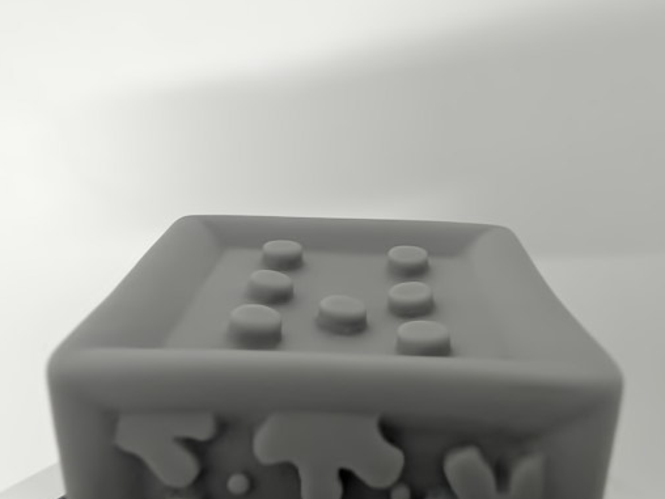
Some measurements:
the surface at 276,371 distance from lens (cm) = 7
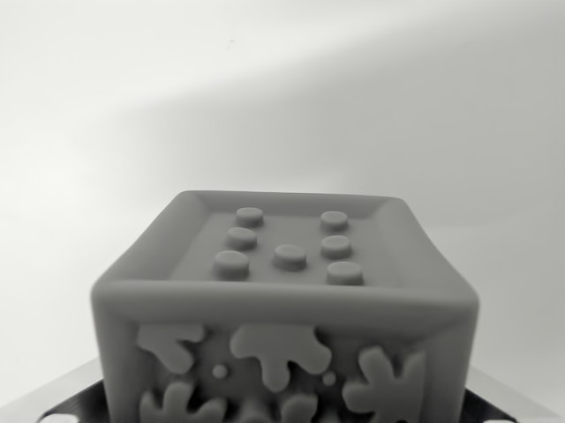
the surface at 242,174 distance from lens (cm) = 18
